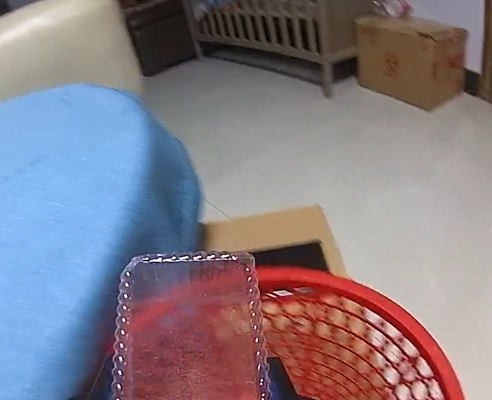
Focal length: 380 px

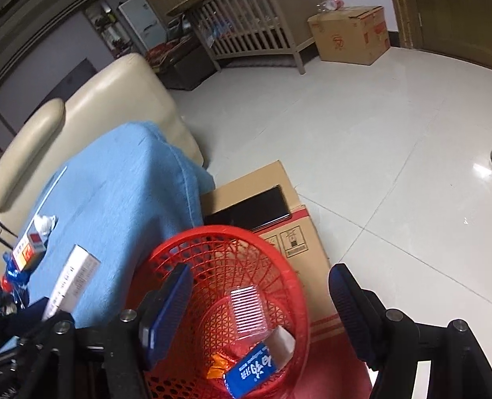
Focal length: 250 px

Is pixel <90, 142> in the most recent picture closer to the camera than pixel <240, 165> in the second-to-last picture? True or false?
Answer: true
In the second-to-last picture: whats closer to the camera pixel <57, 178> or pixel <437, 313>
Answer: pixel <57, 178>
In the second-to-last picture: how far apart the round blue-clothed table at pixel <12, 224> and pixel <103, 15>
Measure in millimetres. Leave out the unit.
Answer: 739
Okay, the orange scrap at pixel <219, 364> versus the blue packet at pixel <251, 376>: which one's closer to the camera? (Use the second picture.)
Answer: blue packet
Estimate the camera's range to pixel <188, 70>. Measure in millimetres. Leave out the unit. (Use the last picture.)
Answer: 2413
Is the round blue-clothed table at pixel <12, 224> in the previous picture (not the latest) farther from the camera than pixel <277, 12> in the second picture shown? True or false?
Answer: false
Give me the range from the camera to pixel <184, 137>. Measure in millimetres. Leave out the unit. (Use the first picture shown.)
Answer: 1739
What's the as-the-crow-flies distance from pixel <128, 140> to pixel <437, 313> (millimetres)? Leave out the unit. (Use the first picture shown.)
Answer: 839
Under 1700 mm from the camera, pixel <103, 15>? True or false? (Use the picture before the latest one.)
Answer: true
